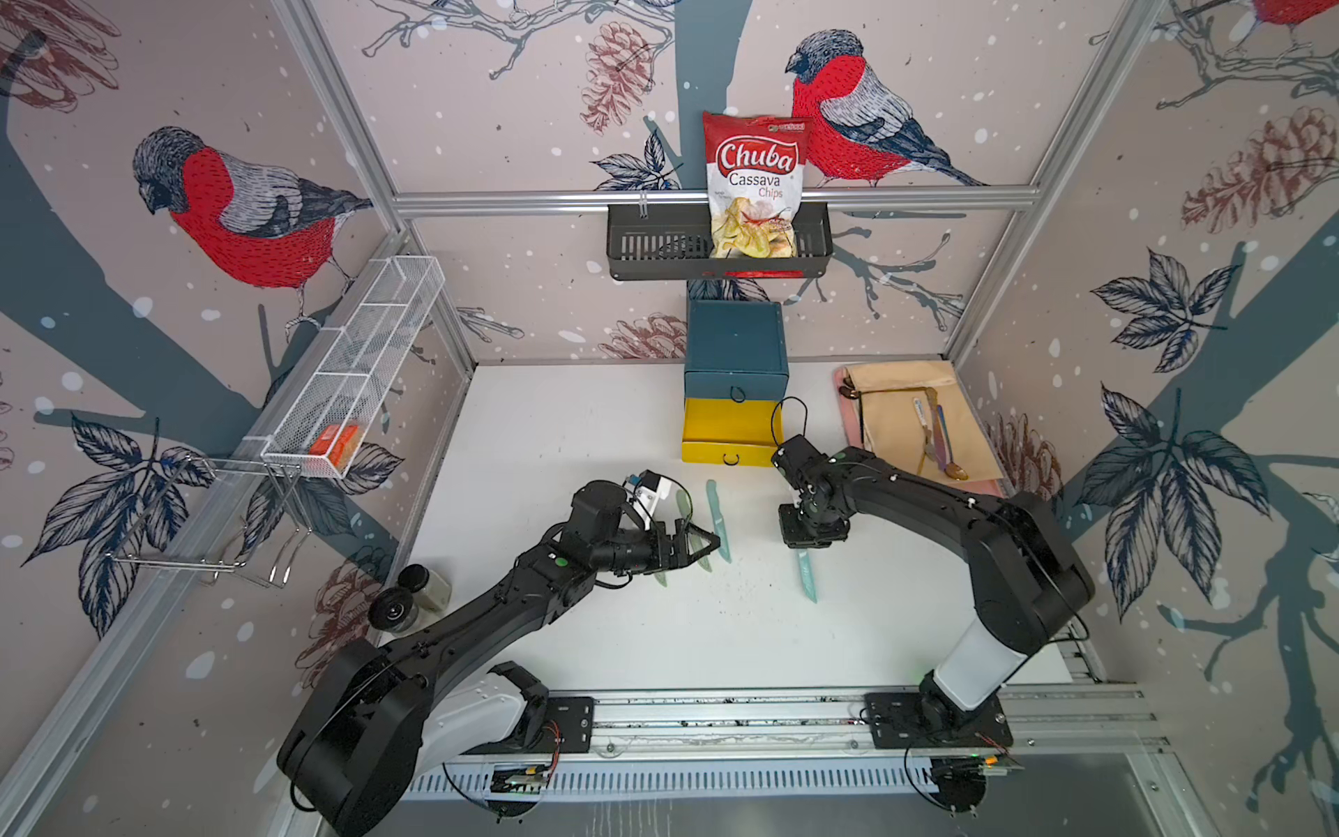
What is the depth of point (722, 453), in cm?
93.1
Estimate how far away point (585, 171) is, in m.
0.932
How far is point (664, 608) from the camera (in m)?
0.867
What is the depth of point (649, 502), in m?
0.756
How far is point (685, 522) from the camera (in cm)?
71.0
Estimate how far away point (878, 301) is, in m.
1.191
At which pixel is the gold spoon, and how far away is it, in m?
(955, 471), 1.007 m
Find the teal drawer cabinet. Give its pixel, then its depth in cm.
(738, 349), 94.5 cm
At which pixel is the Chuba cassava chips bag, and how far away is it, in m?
(756, 165), 0.834 m
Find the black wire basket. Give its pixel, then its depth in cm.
(649, 240), 95.8 cm
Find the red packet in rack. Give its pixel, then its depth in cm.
(335, 442), 64.9 cm
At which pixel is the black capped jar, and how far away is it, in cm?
(416, 578), 79.1 cm
